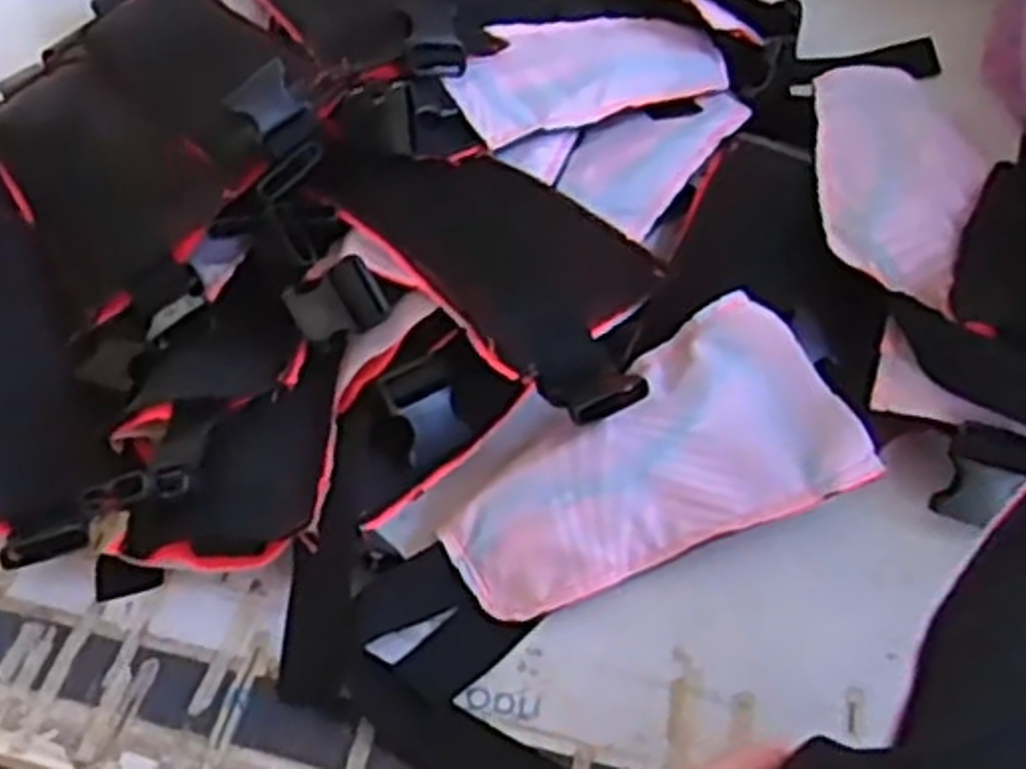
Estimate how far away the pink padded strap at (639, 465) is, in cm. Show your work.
Opposite edges: (400, 553), (805, 351)
Real span ≈ 26.4 cm
Apparent span = √((805 − 400)² + (553 − 351)²) = 453 px
Focal length ≈ 1160 px
Depth = focal length × real span ÷ apparent span = 1160 × 26.4 ÷ 453 = 67.6 cm
